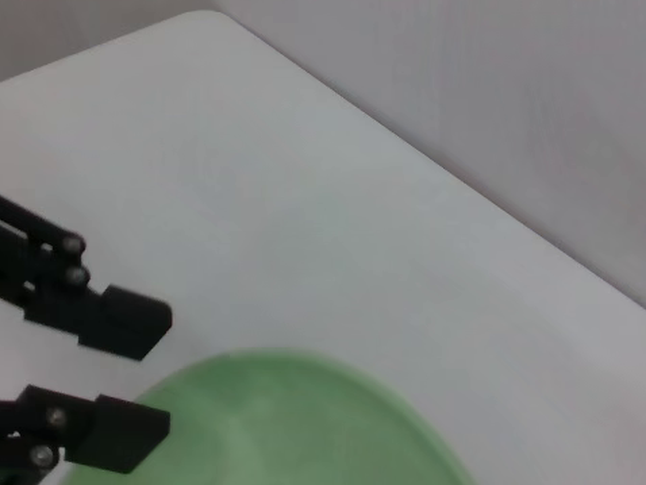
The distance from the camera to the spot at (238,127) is 589 mm.
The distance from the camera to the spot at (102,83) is 638 mm.
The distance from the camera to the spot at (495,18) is 431 mm.
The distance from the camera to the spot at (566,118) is 428 mm.
